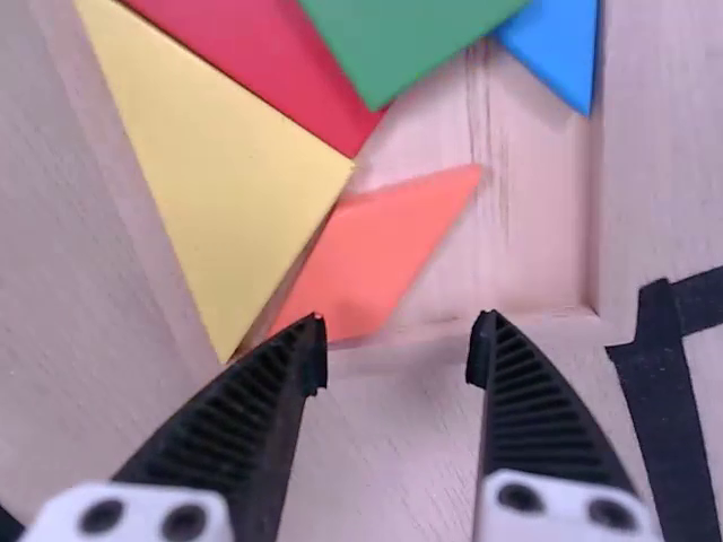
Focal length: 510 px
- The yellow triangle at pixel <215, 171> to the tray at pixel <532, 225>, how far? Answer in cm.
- I get 8 centimetres.
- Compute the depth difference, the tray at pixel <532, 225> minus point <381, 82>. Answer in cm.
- The tray at pixel <532, 225> sits 2 centimetres further back.
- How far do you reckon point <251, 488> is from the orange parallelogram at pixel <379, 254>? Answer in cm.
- Estimated: 6 centimetres.
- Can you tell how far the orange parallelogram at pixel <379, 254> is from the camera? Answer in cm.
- I'd estimate 13 centimetres.
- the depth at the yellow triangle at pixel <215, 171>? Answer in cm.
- That's 12 centimetres.
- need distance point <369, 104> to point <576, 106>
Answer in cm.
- Roughly 5 centimetres.
